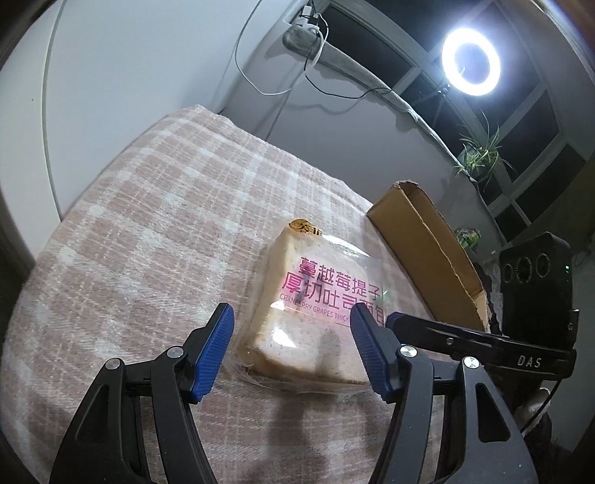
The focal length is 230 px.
Input: Report the depth difference of the spot at pixel x=396, y=224 with respect to the spot at pixel x=185, y=378. I need it in mm. Number only.
Output: 222
Input: Estimate how far from the lens the spot at pixel x=300, y=369 is. I need it in mm. Number only.
Output: 103
Input: depth from camera for the spot at pixel x=374, y=216
I need it in mm. Number only.
Output: 308
Input: Next, the distance between the spot at pixel x=305, y=189 and the spot at pixel x=151, y=302. I need it in mm. Number only.
Output: 209
Input: Looking at this photo, what's the depth of the spot at pixel x=305, y=189, in mm? Number only.
Output: 266
Input: Has the spot at pixel x=143, y=152 got more than 300 millimeters of space between it and the camera? Return a boolean.
Output: False
Input: I want to know how far the spot at pixel x=151, y=302 is from the camera. I need it in mm. Number only.
Output: 109
Input: What is the true 3D distance from the spot at pixel x=300, y=369 to the spot at pixel x=396, y=224, in mm? Number only.
Output: 247
